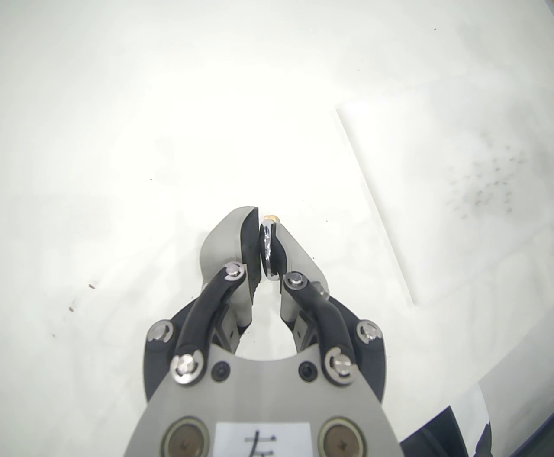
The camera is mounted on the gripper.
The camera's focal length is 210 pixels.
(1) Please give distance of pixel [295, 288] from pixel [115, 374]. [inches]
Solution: I'd say 6.7 in.
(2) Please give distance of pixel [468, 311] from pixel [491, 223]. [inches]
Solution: I'd say 3.7 in.
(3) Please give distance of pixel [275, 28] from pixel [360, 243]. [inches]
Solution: I'd say 8.3 in.
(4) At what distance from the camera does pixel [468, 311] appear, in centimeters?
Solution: 19.4 cm or so.
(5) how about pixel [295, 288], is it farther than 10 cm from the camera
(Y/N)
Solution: N
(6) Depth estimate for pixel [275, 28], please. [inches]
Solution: Close to 7.1 in.
